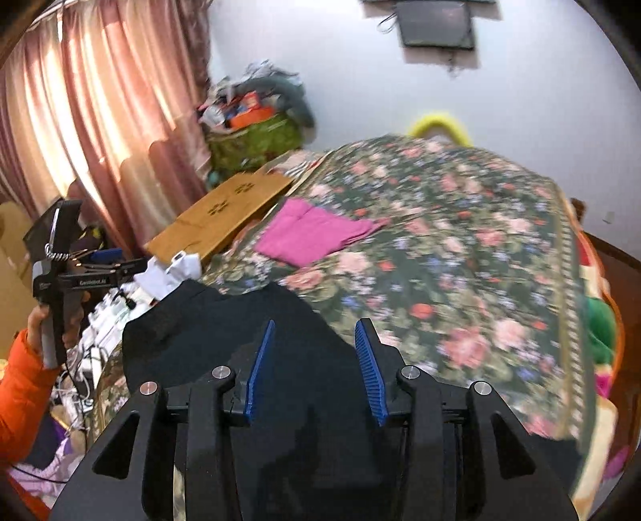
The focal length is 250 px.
estimated depth of point (231, 316): 30.9 centimetres
estimated depth of point (142, 102): 107.9 centimetres
estimated depth of point (229, 306): 32.8 centimetres
estimated depth of point (340, 453): 15.7 centimetres
estimated depth of point (456, 251): 34.5 centimetres
estimated depth of point (430, 315): 29.0 centimetres
